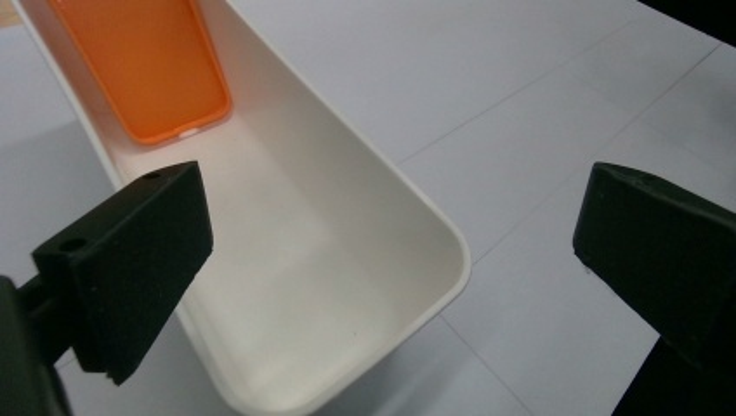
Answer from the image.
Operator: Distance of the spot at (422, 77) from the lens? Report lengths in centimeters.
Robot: 35.5 cm
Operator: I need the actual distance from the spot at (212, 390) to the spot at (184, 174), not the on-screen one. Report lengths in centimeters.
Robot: 14.8 cm
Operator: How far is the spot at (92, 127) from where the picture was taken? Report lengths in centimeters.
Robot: 14.7 cm
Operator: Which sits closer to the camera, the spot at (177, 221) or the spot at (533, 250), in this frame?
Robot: the spot at (177, 221)
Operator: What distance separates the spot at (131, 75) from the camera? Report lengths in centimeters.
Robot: 24.1 cm
